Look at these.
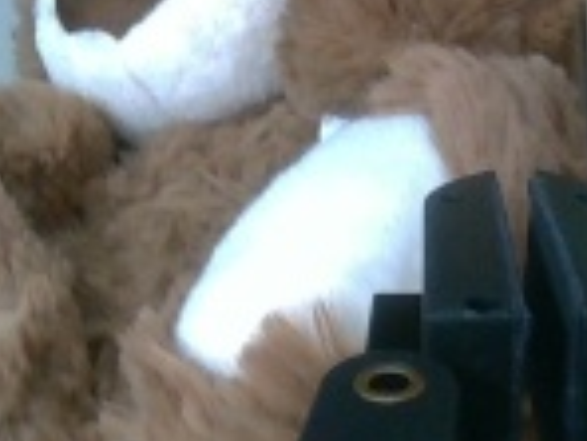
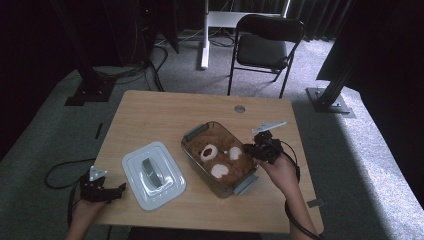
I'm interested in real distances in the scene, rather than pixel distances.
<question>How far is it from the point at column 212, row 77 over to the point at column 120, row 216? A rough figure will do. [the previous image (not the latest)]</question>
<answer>roughly 3 centimeters</answer>
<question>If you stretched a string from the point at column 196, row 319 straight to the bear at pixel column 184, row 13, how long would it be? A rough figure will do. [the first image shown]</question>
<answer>roughly 9 centimeters</answer>
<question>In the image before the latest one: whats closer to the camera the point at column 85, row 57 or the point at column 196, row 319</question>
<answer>the point at column 196, row 319</answer>
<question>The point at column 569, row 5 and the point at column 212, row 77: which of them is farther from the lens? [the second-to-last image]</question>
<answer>the point at column 212, row 77</answer>
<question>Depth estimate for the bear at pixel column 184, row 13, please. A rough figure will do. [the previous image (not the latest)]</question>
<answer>roughly 18 centimeters</answer>
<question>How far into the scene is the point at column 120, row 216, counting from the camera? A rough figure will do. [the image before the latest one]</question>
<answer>roughly 18 centimeters</answer>
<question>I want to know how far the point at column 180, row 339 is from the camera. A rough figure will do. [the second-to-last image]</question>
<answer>roughly 12 centimeters</answer>
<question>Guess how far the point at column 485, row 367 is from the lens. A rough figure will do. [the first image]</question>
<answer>roughly 8 centimeters</answer>
